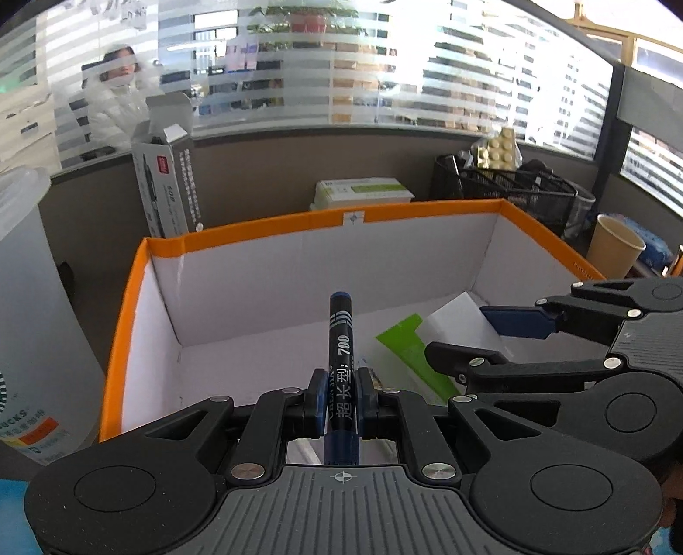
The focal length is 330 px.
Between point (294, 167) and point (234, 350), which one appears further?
point (294, 167)

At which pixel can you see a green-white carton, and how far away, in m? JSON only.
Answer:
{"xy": [363, 192], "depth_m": 0.333}

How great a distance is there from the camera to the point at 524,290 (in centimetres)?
25.2

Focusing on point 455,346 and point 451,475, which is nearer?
point 451,475

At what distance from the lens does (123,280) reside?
0.309 metres

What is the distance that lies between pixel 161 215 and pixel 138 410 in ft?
0.682

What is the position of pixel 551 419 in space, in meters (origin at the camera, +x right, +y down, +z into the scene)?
(0.069, 0.045, 0.083)

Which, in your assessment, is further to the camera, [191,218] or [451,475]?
[191,218]

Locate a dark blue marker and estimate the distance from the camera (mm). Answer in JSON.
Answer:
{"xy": [340, 345], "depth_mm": 143}

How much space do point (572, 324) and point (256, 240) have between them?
195 millimetres

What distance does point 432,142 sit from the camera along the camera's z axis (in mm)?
358

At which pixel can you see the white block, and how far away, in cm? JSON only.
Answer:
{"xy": [457, 319], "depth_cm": 18.3}

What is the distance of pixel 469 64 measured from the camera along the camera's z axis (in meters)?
0.311

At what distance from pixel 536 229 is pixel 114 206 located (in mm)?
409

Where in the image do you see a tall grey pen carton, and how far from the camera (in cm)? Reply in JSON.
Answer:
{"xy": [167, 188], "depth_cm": 24.5}

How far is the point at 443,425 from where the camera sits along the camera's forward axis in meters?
0.080

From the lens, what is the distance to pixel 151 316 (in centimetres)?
17.6

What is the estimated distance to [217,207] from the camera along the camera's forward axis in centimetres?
33.2

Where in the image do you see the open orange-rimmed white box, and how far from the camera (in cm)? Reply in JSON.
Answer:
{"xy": [274, 227], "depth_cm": 20.5}

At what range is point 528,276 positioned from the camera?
246 millimetres

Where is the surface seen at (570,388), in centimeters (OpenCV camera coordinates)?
(8.5, 3.9, 9.3)

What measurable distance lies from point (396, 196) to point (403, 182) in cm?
5.7
